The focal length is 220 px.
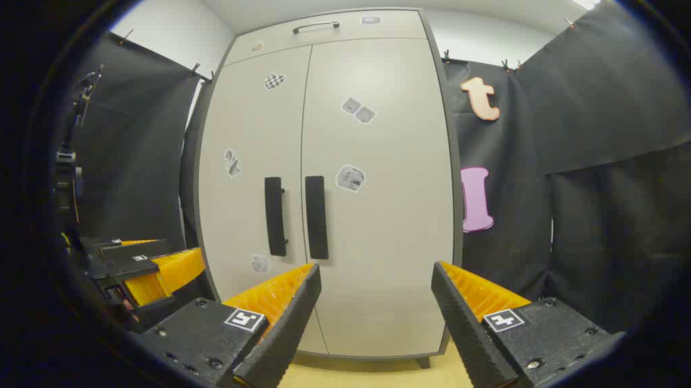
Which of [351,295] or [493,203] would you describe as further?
[493,203]

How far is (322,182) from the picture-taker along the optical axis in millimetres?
338

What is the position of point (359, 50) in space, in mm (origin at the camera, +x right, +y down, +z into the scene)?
(18, -347, 370)

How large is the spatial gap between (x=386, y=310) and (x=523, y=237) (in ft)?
2.441

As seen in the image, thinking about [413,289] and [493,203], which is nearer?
[413,289]

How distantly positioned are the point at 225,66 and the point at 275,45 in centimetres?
13.7

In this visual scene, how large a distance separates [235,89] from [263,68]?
84 millimetres

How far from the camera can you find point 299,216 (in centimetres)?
37.2

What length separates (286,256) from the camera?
37.6 cm

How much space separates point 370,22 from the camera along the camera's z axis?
1.219 ft

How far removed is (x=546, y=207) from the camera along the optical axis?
65.5cm

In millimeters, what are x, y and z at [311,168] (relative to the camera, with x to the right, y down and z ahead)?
(-59, -49, 370)

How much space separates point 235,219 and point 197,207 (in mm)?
96

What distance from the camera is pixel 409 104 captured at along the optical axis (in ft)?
1.147

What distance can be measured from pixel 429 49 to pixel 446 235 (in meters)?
0.441

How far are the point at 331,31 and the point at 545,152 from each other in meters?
0.984

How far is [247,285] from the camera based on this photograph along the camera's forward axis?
39.8 centimetres

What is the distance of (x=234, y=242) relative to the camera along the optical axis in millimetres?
394

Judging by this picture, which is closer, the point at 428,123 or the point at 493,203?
the point at 428,123

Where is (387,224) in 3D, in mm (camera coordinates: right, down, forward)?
(68, 58, 353)

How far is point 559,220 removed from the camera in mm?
576
